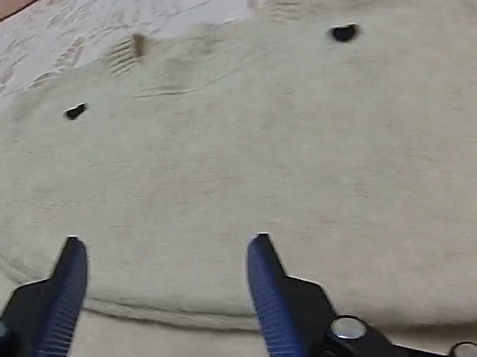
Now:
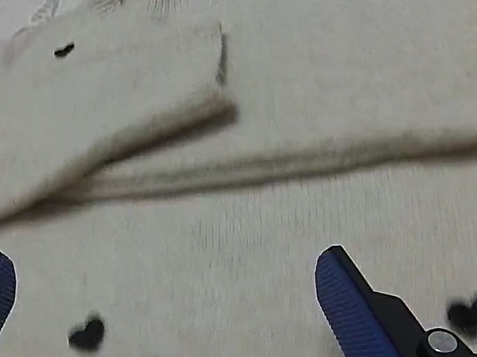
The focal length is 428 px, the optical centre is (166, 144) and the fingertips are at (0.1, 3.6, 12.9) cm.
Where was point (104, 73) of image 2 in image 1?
[108, 151]
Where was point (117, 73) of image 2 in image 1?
[120, 153]
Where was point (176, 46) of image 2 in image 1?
[184, 127]
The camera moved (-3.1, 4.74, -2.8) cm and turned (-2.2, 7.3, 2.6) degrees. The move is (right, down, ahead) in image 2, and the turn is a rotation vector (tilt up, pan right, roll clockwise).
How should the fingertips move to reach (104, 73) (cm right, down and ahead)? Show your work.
In image 1: (108, 151)
Lens distortion: small
Without the rotation = (108, 151) rotated by (2.2, -7.3, -2.6) degrees = (51, 138)
Shift in y = 138 − 73 = 65 px
Pixels from centre = 138 − 144 = -6 px
Depth = (focal length × move down − pixels from centre × move ahead) / shift = (428 × 4.74 − (-6) × (-2.8)) / 65 = (2028.72 − 16.8) / 65 = 2011.92 / 65 = 31.0 cm
Right of the camera = (x − centre x) × depth / focal length = (104 − 166) × 31.0 / 428 = -4.5 cm
Down from the camera = (y − centre y) × depth / focal length = (73 − 144) × 31.0 / 428 = -5.1 cm
From the fingertips = (right, down, depth) − fingertips = (-4.5, -5.1, 31.0) − (0.1, 3.6, 12.9) = (-4.6, -8.7, 18.1) cm
Between the fingers? no
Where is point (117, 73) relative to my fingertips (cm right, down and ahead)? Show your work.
In image 1: (120, 153)
Lens distortion: small
Without the rotation = (120, 153) rotated by (2.2, -7.3, -2.6) degrees = (64, 140)
Shift in y = 140 − 73 = 67 px
Pixels from centre = 140 − 144 = -4 px
Depth = (focal length × move down − pixels from centre × move ahead) / shift = (428 × 4.74 − (-4) × (-2.8)) / 67 = (2028.72 − 11.2) / 67 = 2017.52 / 67 = 30.1 cm
Right of the camera = (x − centre x) × depth / focal length = (117 − 166) × 30.1 / 428 = -3.4 cm
Down from the camera = (y − centre y) × depth / focal length = (73 − 144) × 30.1 / 428 = -5.0 cm
From the fingertips = (right, down, depth) − fingertips = (-3.4, -5.0, 30.1) − (0.1, 3.6, 12.9) = (-3.5, -8.6, 17.2) cm
Between the fingers? no
